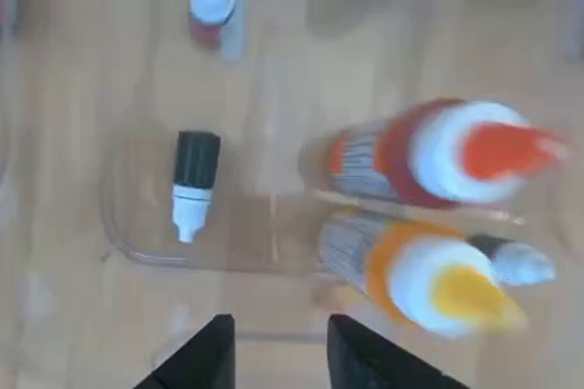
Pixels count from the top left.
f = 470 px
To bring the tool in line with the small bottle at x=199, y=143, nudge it left.
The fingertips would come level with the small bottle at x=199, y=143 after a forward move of 10.6 cm.
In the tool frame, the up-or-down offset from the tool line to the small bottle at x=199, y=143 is 3.1 cm up.
